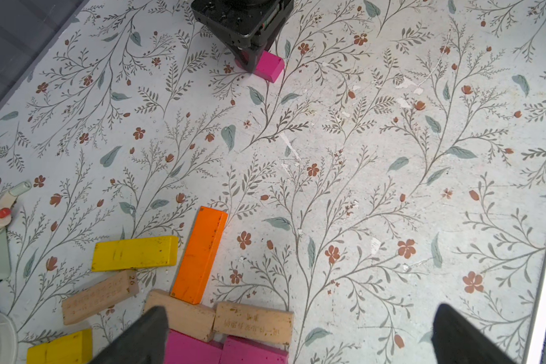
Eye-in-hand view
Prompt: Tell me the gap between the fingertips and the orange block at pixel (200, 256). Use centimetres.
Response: 21.3 centimetres.

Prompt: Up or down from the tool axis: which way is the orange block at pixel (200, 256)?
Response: Down.

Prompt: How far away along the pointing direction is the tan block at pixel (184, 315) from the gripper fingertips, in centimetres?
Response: 11.1 centimetres.

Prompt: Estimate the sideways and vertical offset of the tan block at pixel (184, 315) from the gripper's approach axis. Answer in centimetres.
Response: Left 11.0 centimetres, then down 15.3 centimetres.

